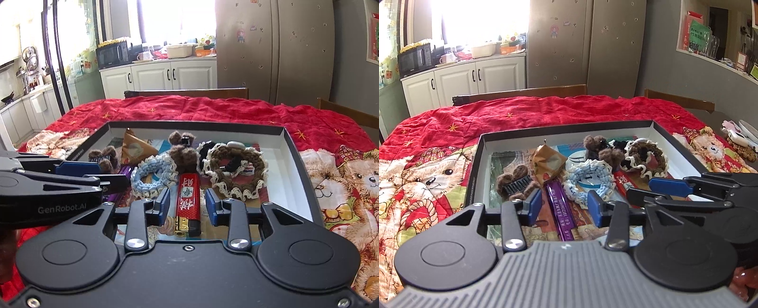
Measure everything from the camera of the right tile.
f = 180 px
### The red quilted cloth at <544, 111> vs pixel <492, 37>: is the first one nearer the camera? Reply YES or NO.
YES.

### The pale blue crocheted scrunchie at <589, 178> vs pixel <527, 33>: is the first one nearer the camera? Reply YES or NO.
YES.

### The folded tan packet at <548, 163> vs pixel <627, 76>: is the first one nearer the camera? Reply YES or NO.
YES.

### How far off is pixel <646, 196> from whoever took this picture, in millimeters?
That's 156 mm.

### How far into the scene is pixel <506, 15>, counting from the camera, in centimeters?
Depth: 139.0 cm.

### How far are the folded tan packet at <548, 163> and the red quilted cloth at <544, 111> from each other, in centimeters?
About 21.9 cm.

